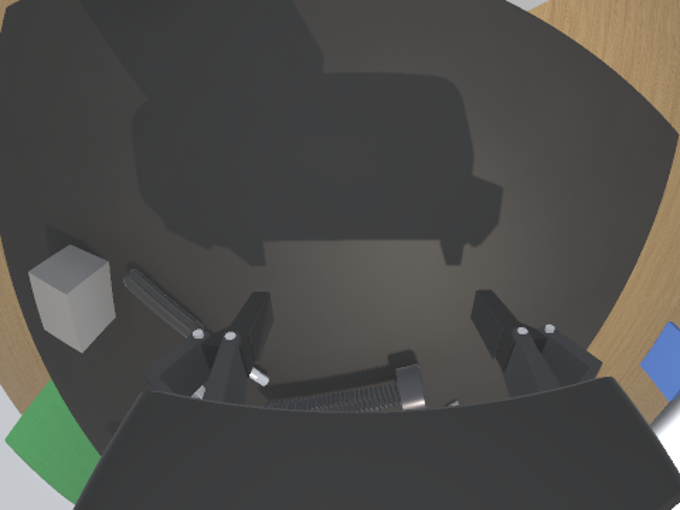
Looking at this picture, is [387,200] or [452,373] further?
[452,373]

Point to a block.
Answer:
(74,296)

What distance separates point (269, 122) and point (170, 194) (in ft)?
0.26

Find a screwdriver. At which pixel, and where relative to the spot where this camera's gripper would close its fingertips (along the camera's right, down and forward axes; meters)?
(170, 310), offset (-0.138, 0.013, 0.039)

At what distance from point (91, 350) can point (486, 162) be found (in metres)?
0.39

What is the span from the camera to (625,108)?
0.418ft

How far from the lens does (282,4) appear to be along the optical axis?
0.401ft

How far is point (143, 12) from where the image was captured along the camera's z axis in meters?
0.12

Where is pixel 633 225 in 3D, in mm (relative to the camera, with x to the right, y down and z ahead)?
(236, -23, 162)

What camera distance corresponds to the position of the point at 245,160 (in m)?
0.16

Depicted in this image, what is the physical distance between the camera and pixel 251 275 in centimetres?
19.0

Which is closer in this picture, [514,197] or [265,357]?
[514,197]

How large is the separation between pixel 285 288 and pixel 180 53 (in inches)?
6.36

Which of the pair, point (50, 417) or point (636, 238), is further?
point (50, 417)

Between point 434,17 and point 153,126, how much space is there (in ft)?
0.57

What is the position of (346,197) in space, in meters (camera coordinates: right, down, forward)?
(0.004, -0.032, 0.167)

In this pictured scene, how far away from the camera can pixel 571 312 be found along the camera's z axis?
0.643ft

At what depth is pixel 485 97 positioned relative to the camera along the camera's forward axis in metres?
0.14

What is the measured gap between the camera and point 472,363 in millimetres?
218
